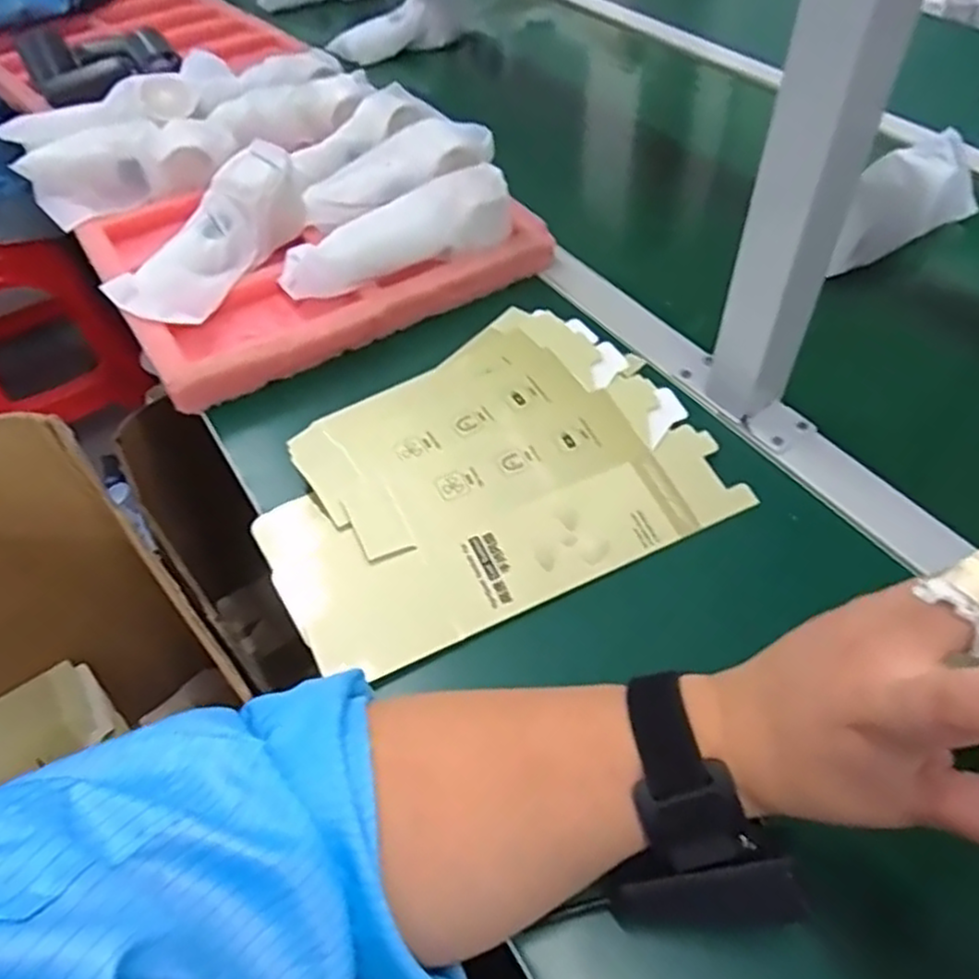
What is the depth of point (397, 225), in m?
0.55
